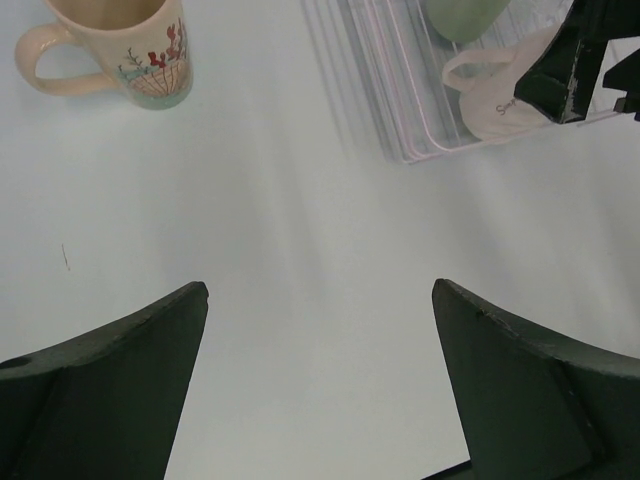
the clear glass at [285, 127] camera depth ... clear glass not visible
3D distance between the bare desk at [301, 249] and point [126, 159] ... 20 centimetres
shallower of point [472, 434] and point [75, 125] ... point [472, 434]
